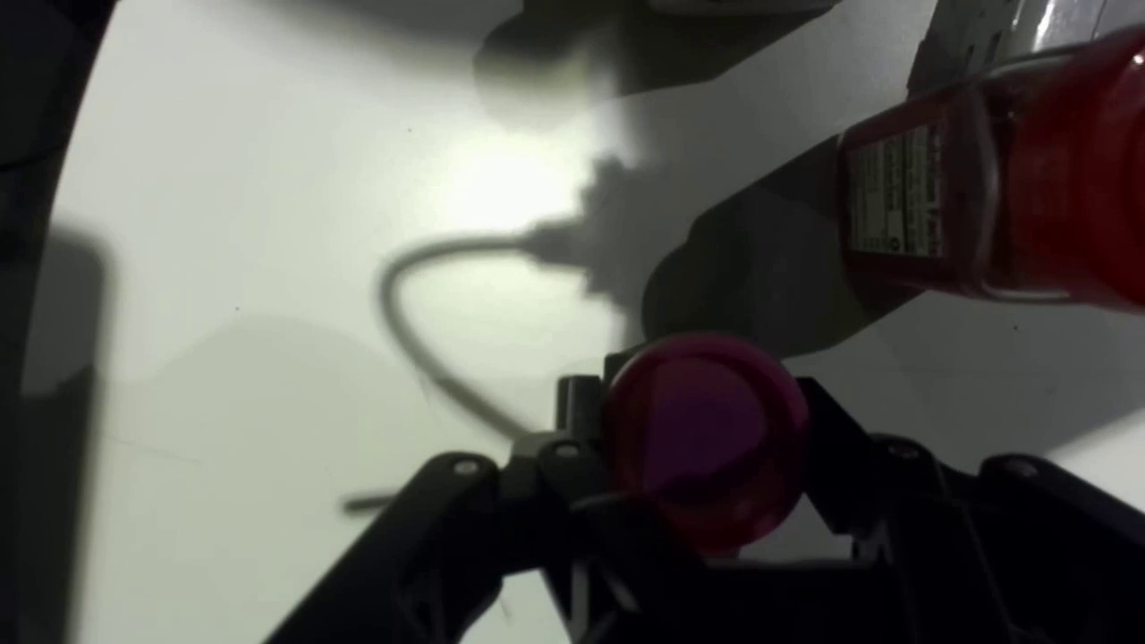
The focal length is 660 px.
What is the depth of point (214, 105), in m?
0.20
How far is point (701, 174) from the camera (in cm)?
19.5
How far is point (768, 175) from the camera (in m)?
0.19
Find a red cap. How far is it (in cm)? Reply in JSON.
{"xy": [1075, 186], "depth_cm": 9.2}
